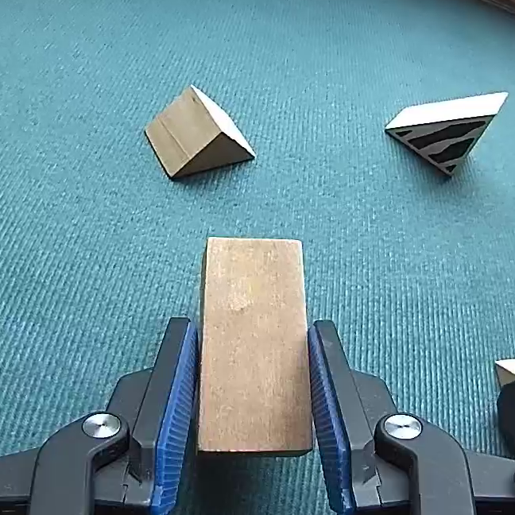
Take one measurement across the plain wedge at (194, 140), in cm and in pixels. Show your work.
Real span: about 3.4 cm
Edges: (167, 104), (216, 169)
Span in the image = sqrt((216 - 167)^2 + (169 - 104)^2) = 81 px
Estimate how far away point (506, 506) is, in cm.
6.2
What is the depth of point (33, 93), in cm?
20.3
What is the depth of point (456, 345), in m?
0.16
